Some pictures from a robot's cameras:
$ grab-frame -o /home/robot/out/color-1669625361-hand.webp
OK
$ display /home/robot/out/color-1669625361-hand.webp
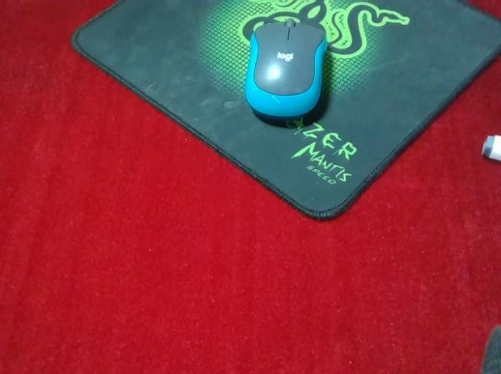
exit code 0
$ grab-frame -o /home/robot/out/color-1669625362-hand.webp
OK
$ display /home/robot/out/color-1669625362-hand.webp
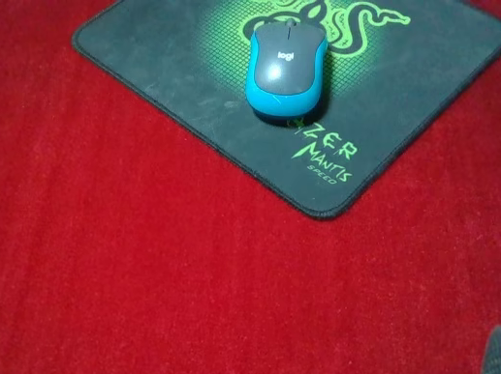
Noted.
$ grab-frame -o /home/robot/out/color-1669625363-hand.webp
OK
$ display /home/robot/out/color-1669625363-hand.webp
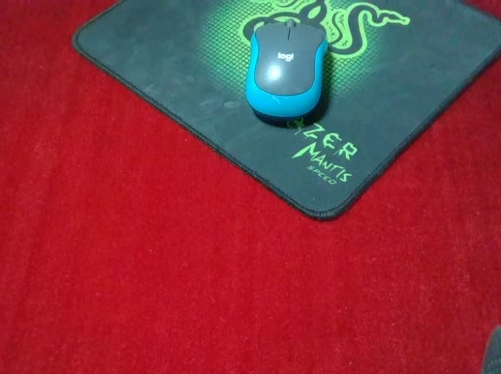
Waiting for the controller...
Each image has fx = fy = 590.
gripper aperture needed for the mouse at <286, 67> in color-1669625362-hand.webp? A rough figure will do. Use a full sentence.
The width across the mouse at <286, 67> in color-1669625362-hand.webp works out to 55 mm.
